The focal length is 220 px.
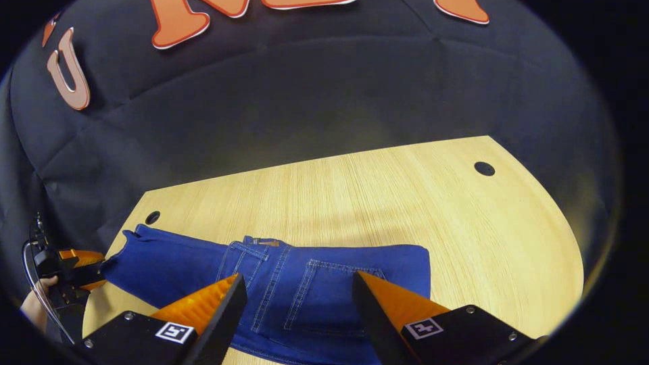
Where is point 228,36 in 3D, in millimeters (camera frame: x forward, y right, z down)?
(243, -139, -268)

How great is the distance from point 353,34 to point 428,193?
34.5 cm

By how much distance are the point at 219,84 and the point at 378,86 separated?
0.954 ft

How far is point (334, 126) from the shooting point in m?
0.430

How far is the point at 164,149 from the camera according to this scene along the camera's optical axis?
0.400 metres

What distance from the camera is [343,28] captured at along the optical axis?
266mm

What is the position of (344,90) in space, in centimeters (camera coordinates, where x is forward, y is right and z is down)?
(36.6, 4.2, -19.0)

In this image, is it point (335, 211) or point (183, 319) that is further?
point (335, 211)

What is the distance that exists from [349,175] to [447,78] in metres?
0.330

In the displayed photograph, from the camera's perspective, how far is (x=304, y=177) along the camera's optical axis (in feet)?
1.511

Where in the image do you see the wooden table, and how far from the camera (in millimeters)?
(399, 195), 386 millimeters

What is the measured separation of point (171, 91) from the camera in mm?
295

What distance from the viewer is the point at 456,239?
29.2 centimetres

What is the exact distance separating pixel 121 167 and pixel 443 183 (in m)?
0.800

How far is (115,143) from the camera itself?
34.1cm

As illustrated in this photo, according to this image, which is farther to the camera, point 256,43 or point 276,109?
point 276,109

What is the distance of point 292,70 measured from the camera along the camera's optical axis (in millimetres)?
320

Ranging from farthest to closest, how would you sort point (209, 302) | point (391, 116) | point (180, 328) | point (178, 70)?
point (391, 116), point (178, 70), point (209, 302), point (180, 328)
